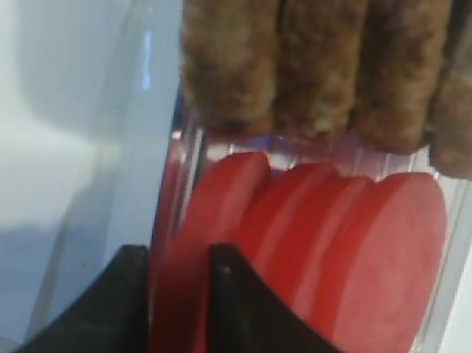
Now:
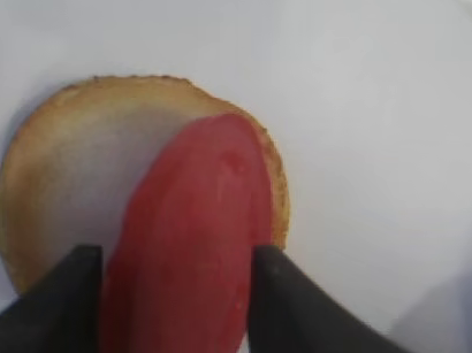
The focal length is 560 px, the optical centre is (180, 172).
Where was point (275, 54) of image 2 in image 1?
out of view
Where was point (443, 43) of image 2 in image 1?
out of view
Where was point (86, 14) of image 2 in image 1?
out of view
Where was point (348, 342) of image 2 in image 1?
on the gripper
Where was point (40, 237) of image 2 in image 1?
out of view
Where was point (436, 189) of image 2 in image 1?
out of view
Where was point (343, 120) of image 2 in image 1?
out of view
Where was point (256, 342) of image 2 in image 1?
on the gripper
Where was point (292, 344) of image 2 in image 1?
on the gripper
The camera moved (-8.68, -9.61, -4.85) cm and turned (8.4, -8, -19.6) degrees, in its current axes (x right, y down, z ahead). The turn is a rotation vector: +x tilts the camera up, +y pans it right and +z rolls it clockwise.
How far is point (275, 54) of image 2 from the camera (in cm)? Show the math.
In image 1: out of view, so can't triangulate
Depth by eye ≈ 19.4 cm
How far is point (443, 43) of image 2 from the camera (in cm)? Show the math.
In image 1: out of view, so can't triangulate
Depth by eye ≈ 19.7 cm
